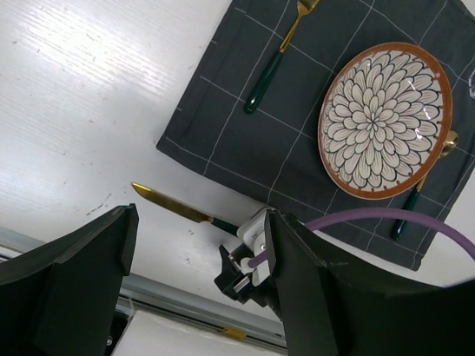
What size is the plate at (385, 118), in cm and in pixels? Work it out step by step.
Physical size ≈ 20.5 cm
Edge pixels: (356, 196), (412, 45)
Size in pixels = √((412 - 356)² + (196 - 45)²) = 161 px
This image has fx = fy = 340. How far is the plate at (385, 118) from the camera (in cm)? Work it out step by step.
Distance from the camera = focal length · physical size / size in pixels = 340 · 20.5 / 161 = 43.3 cm
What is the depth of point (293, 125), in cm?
45.2
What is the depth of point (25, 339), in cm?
6.9
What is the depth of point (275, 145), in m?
0.45
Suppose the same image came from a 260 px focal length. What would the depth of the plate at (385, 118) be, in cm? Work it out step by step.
Distance from the camera = focal length · physical size / size in pixels = 260 · 20.5 / 161 = 33.1 cm
